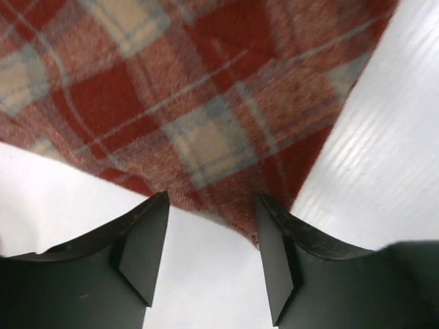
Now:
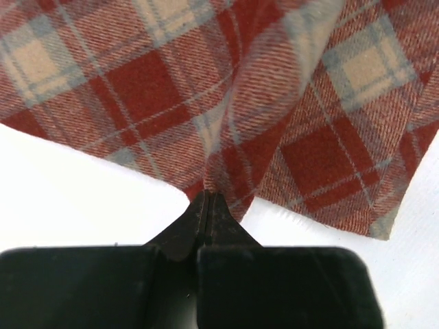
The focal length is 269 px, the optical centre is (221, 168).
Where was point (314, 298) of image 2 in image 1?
on the gripper
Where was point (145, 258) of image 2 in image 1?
on the gripper
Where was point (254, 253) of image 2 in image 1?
on the gripper
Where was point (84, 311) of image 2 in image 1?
on the gripper
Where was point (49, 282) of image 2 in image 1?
on the gripper
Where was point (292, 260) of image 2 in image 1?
on the gripper
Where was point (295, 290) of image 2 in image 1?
on the gripper
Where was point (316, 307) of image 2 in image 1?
on the gripper
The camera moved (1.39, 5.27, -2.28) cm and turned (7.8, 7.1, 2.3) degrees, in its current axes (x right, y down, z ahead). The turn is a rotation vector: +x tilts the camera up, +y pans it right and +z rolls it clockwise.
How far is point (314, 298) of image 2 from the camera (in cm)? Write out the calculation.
Same point in image 1: it moves with the camera, so can't triangulate
Estimated depth ≈ 3.0 cm
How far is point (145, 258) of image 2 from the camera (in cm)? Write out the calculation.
Same point in image 1: it moves with the camera, so can't triangulate
Estimated depth ≈ 3.6 cm
